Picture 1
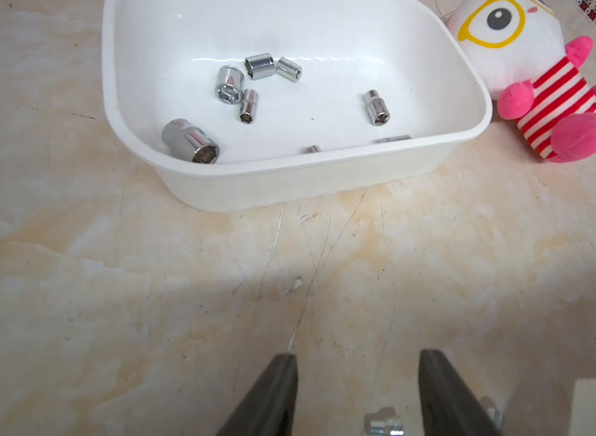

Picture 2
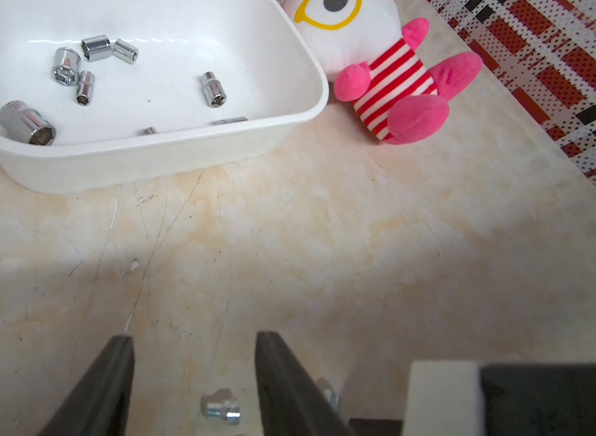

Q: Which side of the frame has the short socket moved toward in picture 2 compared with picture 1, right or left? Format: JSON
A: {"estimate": "left"}
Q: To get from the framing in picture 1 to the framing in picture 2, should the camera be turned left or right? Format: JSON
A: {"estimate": "right"}
